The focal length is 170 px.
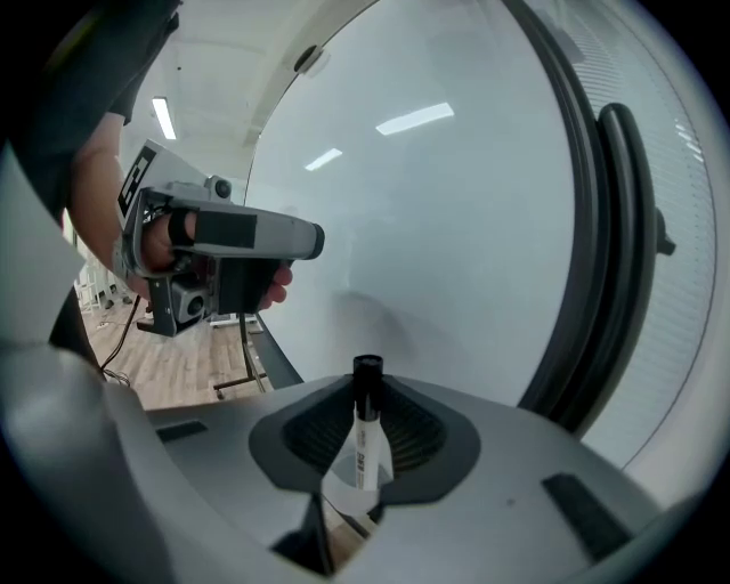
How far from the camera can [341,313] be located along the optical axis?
0.607 feet

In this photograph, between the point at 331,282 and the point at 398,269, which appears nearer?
the point at 398,269

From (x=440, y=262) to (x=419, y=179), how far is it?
0.220 feet

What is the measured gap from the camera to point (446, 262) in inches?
4.07

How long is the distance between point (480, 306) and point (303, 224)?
0.377ft

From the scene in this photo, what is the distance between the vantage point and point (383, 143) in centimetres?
13.6

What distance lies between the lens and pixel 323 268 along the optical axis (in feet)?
0.679

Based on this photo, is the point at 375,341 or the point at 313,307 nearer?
the point at 375,341

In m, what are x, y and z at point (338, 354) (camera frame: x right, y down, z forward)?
(-0.034, 0.075, 0.194)

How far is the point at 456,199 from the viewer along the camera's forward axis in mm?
96

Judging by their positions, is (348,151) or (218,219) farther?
(348,151)

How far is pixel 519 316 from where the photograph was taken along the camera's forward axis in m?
0.075

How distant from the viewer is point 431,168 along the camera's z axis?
106mm

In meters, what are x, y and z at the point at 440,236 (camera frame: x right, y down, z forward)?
(0.048, -0.036, 0.105)

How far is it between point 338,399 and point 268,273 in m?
0.098

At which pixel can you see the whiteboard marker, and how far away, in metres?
[365, 441], 0.105 metres

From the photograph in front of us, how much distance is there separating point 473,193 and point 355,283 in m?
0.122

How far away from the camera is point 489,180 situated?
3.14 inches
